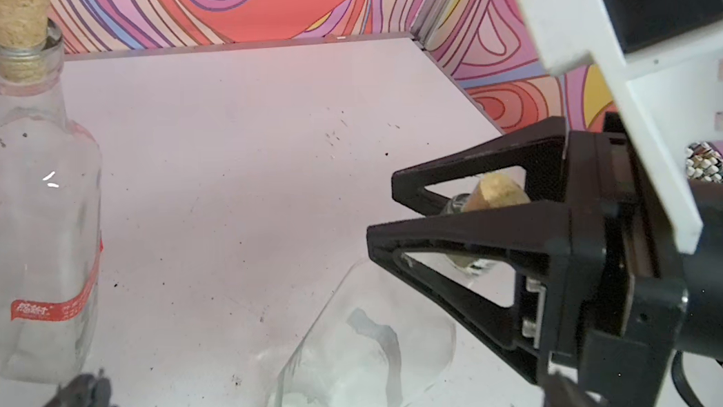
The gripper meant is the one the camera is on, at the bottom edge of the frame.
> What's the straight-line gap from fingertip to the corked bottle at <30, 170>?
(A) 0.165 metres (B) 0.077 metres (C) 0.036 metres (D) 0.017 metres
(A)
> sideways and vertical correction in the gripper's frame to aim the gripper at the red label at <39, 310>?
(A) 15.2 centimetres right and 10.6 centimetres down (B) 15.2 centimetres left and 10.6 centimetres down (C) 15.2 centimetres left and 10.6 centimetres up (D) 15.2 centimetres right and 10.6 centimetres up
(B)
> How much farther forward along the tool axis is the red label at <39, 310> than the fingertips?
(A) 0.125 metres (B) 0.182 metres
(A)
